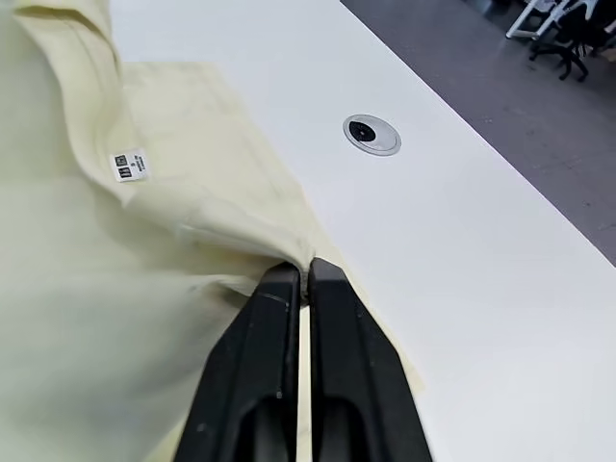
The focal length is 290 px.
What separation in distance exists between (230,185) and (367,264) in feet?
0.355

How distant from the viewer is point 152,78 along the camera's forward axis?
24.2 cm

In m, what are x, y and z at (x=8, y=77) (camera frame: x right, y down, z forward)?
(-0.185, -0.105, 0.175)

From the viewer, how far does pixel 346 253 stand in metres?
0.203

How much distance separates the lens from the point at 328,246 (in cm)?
20.0

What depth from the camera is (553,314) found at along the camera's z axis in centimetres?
21.4

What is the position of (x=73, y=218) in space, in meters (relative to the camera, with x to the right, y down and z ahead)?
(-0.121, -0.015, 0.151)

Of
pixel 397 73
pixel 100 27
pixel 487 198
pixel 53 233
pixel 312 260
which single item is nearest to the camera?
pixel 312 260

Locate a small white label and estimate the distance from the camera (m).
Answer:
(130, 164), 0.174 m

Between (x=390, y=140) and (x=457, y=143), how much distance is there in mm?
82

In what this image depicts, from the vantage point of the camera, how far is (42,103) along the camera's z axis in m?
0.175

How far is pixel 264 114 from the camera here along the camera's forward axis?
0.864ft

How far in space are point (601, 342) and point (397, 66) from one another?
0.357 m

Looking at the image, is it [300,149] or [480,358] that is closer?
[480,358]

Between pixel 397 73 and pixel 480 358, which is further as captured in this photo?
pixel 397 73

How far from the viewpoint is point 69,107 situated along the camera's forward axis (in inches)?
6.46

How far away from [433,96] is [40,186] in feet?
1.265

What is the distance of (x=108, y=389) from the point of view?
0.385 feet
